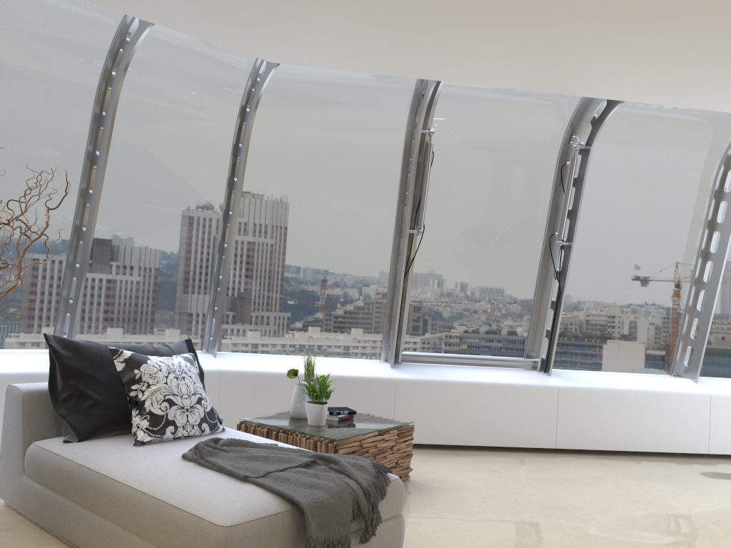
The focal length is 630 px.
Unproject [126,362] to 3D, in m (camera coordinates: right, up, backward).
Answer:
(-1.34, -0.50, -3.56)

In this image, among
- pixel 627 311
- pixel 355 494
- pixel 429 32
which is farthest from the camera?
pixel 627 311

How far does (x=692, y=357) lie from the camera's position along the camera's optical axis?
20.9 ft

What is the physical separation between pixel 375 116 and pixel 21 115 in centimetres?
277

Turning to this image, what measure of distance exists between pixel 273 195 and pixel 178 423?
105 inches

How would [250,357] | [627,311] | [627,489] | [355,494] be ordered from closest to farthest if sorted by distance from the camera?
[355,494] < [627,489] < [250,357] < [627,311]

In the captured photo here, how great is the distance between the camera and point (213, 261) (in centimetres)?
575

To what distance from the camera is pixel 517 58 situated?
13.2 feet

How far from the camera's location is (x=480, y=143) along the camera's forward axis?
18.9ft

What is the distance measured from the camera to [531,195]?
5.96m

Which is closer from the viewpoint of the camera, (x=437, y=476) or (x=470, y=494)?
(x=470, y=494)

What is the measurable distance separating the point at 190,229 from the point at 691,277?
16.0 ft

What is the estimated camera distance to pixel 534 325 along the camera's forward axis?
6.25 metres

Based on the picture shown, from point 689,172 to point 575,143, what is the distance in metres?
1.35

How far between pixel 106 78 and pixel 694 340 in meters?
5.87

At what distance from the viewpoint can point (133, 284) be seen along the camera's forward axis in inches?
211

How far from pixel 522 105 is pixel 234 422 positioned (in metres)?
3.73

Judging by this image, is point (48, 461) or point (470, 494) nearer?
point (48, 461)

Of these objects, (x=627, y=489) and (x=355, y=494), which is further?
(x=627, y=489)

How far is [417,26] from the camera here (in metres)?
3.67

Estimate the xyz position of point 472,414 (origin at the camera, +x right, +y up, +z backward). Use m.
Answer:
(0.97, -1.28, -5.77)

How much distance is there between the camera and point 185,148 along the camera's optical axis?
5.29 m

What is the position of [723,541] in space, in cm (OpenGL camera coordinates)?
(214, -160, -378)
